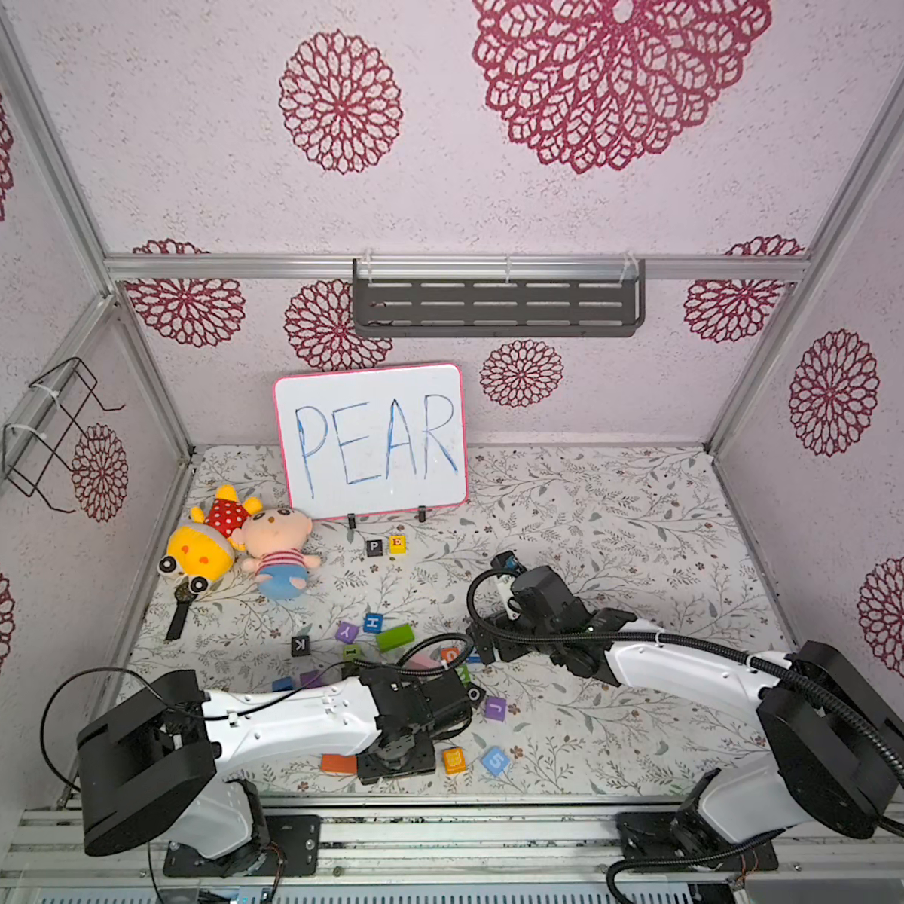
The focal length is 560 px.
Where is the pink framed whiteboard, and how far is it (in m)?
(374, 440), 1.062 m
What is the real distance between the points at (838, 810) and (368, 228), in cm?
93.7
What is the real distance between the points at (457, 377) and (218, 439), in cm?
57.8
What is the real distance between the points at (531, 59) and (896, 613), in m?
0.925
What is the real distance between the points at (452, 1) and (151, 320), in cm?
70.3
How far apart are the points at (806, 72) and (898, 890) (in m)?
1.095
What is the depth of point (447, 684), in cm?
66.0
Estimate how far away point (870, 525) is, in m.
0.860
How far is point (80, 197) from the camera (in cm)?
86.2
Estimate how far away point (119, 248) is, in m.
0.933
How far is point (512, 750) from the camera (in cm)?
83.5
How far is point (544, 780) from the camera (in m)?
0.810
